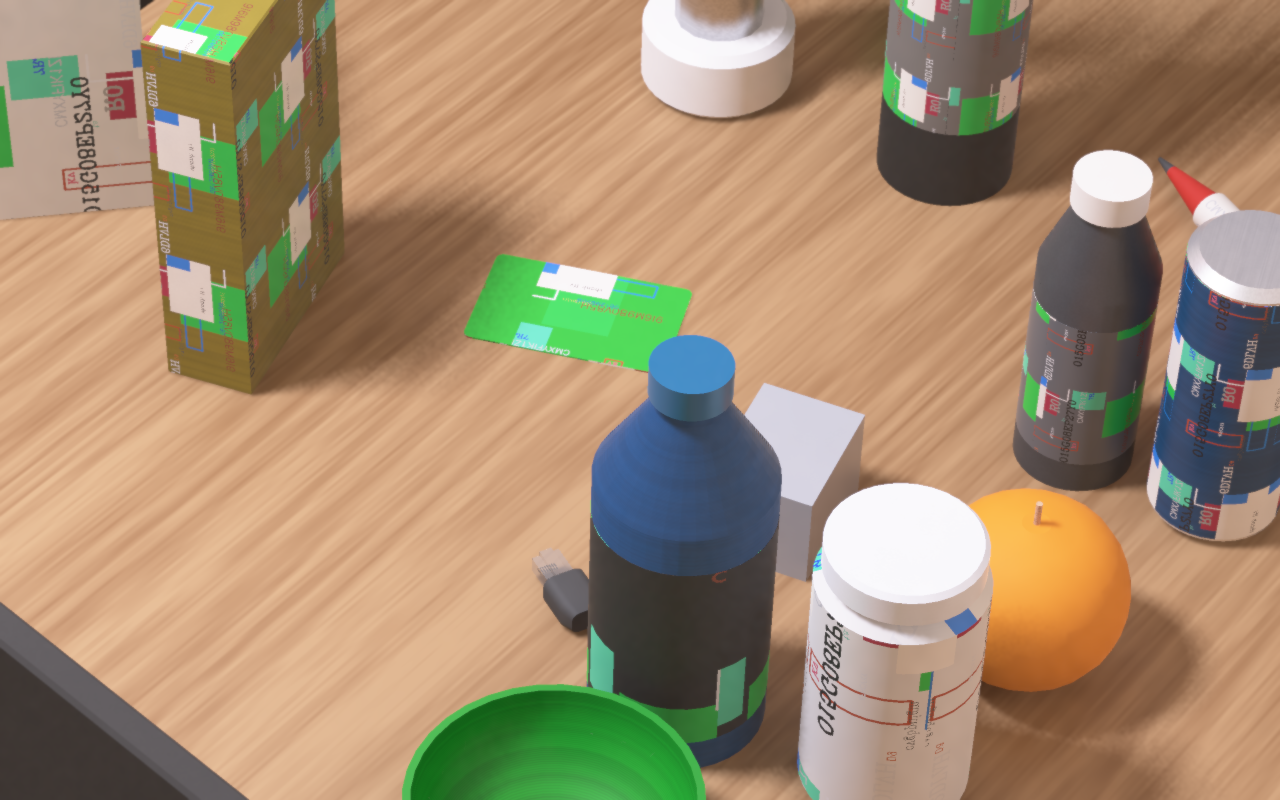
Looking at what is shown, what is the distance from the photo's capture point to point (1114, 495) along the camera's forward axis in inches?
58.24

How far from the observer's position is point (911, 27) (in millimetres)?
1551

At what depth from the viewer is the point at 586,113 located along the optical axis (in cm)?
164.6

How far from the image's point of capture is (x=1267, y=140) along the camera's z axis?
1644 mm

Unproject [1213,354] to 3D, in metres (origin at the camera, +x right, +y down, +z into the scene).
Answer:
(0.216, -0.017, 1.394)

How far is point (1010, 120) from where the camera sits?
158.9cm

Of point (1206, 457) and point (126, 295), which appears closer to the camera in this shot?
point (1206, 457)

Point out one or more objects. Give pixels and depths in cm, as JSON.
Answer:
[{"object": "bottle", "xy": [686, 553], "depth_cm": 128.9}, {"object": "card", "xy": [576, 312], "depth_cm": 154.9}]

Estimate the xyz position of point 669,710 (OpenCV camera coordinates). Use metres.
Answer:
(0.011, 0.113, 1.346)

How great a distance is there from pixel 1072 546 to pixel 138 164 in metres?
0.46

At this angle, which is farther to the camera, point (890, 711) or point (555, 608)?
point (555, 608)

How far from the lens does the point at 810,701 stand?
1.32 metres

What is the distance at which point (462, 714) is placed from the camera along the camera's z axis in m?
1.33

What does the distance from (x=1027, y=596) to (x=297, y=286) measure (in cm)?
35.3

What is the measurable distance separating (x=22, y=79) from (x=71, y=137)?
0.04 meters

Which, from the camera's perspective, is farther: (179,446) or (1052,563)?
(179,446)

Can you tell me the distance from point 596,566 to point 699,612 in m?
0.04

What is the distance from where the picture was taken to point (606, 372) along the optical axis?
5.000ft
